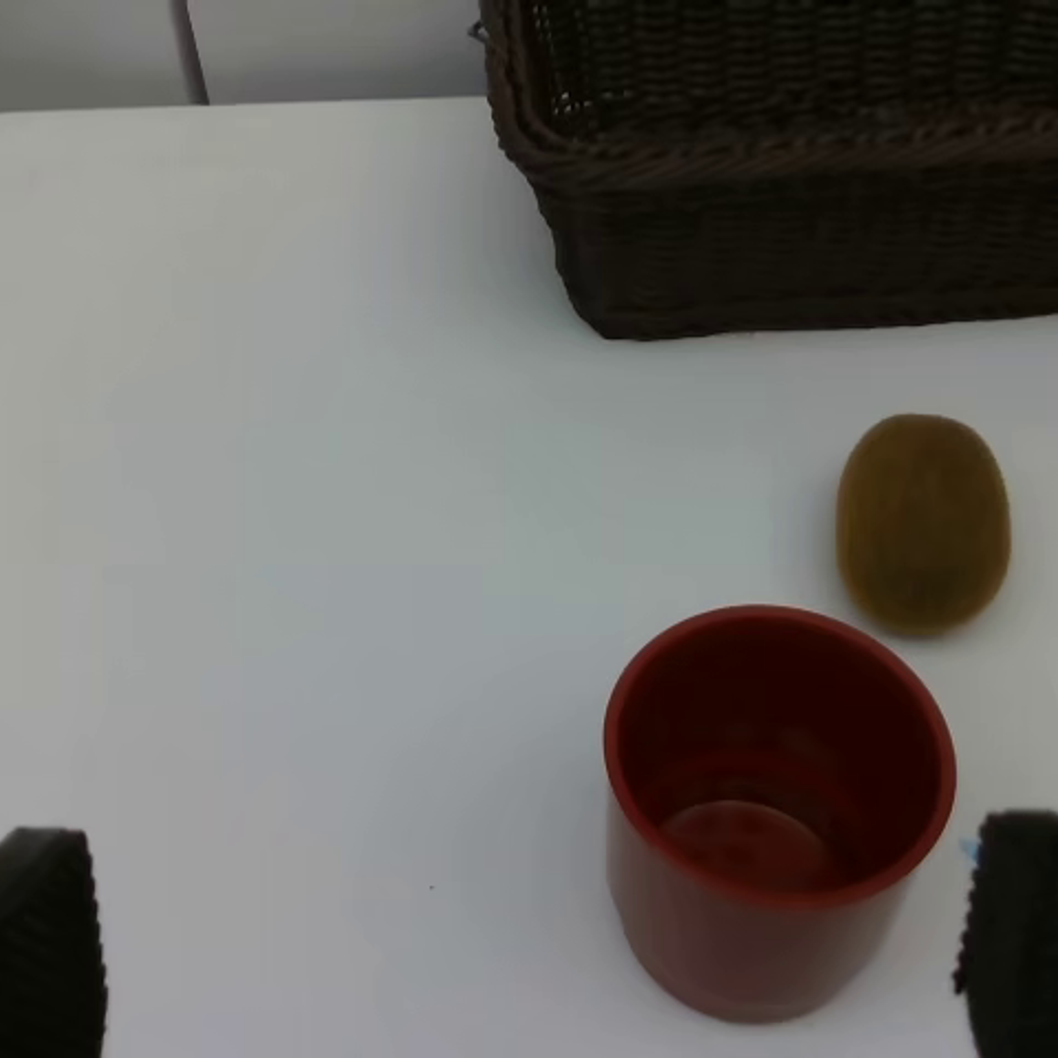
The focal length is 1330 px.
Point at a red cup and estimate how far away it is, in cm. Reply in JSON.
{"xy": [779, 754], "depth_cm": 38.9}
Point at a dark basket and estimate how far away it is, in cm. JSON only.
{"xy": [739, 164], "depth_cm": 45.4}
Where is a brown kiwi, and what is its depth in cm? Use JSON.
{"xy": [926, 516], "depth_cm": 44.0}
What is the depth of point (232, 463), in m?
0.517
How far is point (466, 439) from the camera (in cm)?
52.2
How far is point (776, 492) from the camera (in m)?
0.499
